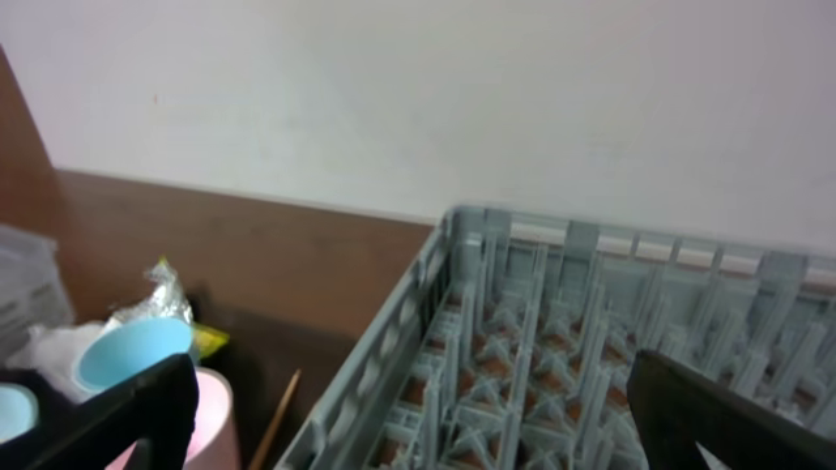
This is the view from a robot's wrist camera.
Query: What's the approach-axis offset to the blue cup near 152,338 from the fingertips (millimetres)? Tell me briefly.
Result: 202 millimeters from the fingertips.
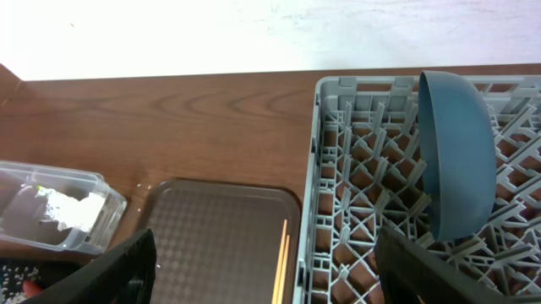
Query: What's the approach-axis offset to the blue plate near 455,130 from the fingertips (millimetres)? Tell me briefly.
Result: 156 millimeters from the fingertips.
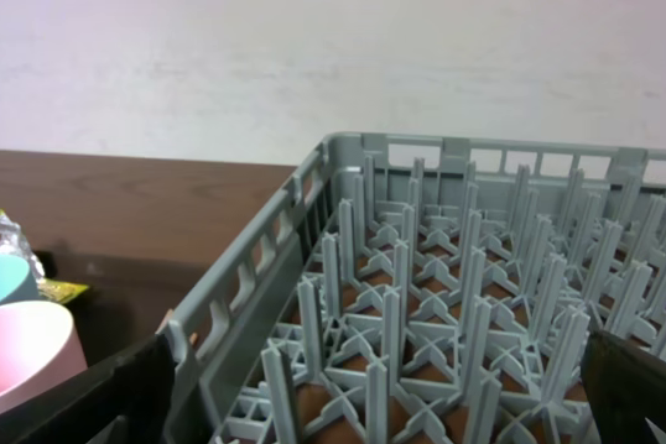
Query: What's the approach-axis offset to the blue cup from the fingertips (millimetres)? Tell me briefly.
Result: 133 millimeters from the fingertips.
